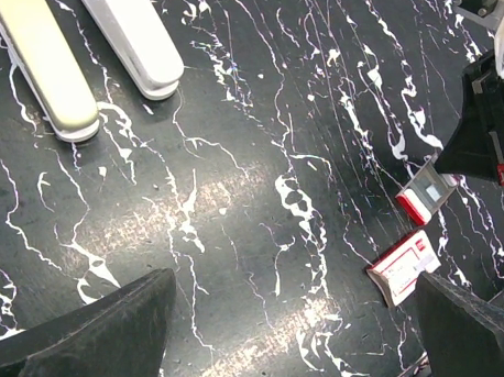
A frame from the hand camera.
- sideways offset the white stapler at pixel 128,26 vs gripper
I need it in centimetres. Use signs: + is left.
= 11.5
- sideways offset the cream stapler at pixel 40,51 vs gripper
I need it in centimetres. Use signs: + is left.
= 15.8
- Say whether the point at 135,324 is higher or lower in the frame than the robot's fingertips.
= lower
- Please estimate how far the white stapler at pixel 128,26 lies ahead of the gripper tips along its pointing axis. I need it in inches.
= 8.2
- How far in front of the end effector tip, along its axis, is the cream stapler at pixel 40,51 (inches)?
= 6.6
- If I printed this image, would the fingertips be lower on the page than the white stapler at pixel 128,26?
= yes
